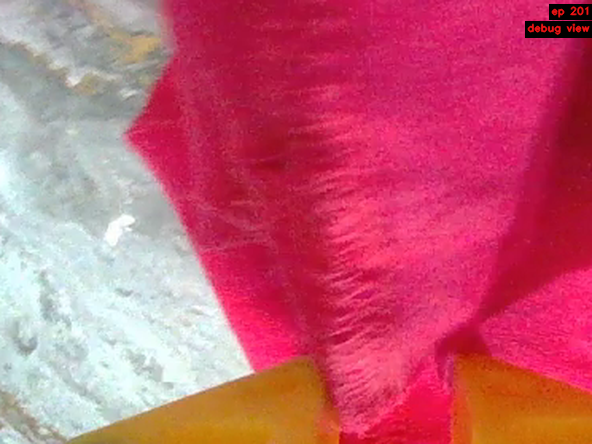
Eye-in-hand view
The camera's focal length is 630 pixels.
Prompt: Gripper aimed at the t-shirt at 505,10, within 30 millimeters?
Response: No.

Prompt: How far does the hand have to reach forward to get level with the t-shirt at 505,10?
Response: 20 millimeters.

